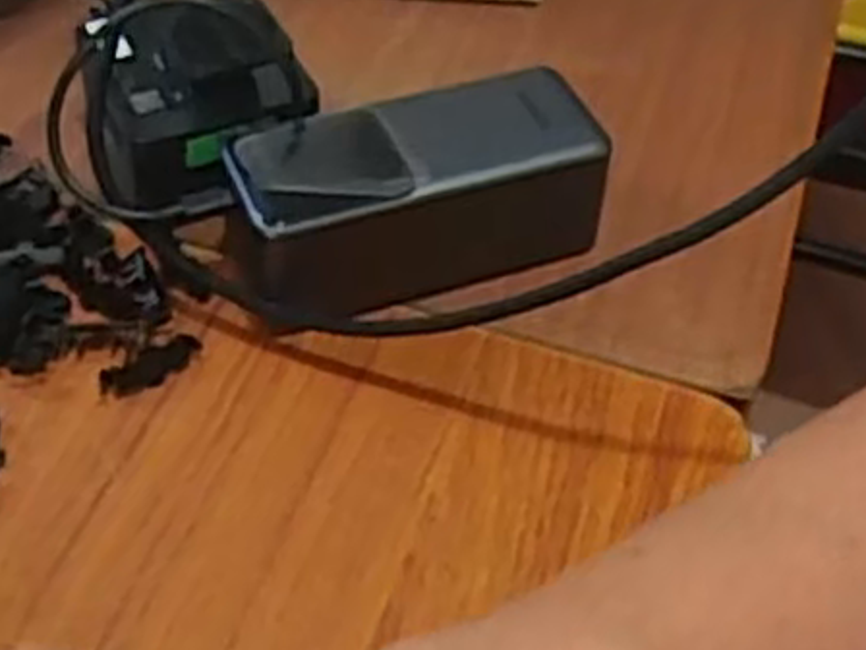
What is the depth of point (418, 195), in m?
0.449
